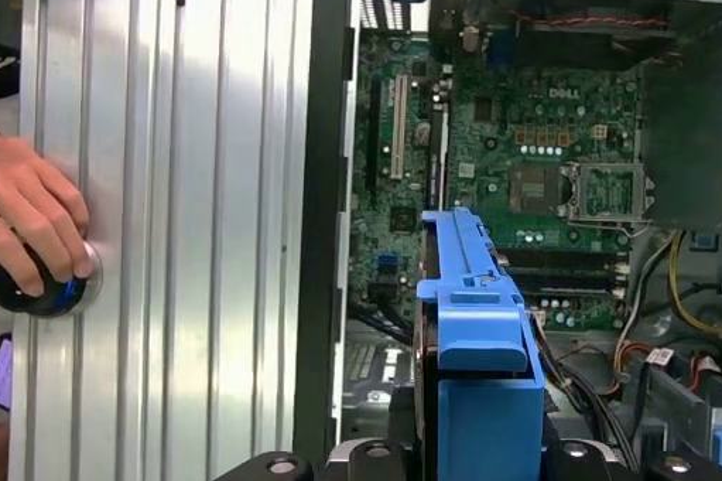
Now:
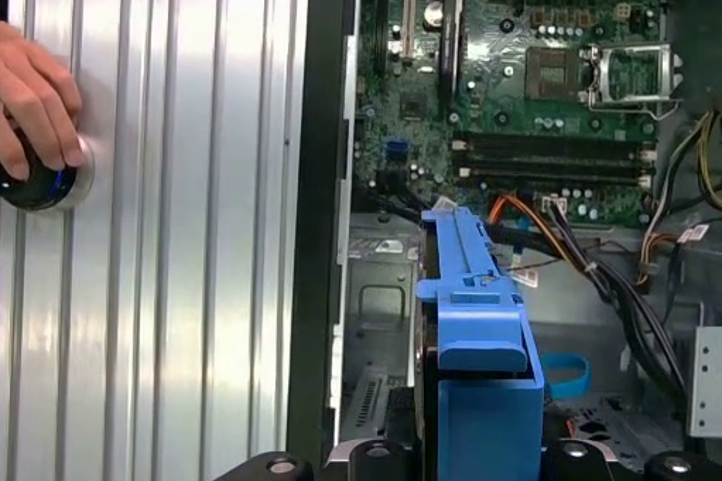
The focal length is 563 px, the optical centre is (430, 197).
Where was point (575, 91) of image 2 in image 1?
[555, 205]
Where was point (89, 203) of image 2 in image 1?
[99, 303]
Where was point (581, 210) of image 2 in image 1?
[559, 318]
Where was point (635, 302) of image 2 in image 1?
[604, 417]
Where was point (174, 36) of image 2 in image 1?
[177, 143]
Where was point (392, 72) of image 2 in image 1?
[382, 188]
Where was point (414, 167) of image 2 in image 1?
[404, 280]
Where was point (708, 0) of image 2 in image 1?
[677, 136]
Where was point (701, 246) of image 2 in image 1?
[666, 372]
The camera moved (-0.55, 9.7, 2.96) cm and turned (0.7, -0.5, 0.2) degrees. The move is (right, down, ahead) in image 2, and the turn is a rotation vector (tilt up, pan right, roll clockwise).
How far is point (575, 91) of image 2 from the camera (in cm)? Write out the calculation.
Same point in image 1: (555, 205)
Lens distortion: small
Corrected for the turn = (555, 205) rotated by (-0.7, 0.5, -0.2) degrees = (560, 211)
Disparity in y = 211 − 91 = 120 px
Pixels from centre = 211 − 197 = 14 px
Depth = (focal length × move down − pixels from centre × move ahead) / disparity = (563 × 9.7 − 14 × 2.96) / 120 = (5461.1 − 41.44) / 120 = 5419.66 / 120 = 45.2 cm
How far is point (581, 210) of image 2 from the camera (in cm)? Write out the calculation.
Same point in image 1: (559, 318)
Lens distortion: small
Corrected for the turn = (559, 318) rotated by (-0.7, 0.5, -0.2) degrees = (565, 325)
Disparity in y = 325 − 210 = 115 px
Pixels from centre = 325 − 197 = 128 px
Depth = (focal length × move down − pixels from centre × move ahead) / disparity = (563 × 9.7 − 128 × 2.96) / 115 = (5461.1 − 378.88) / 115 = 5082.22 / 115 = 44.2 cm
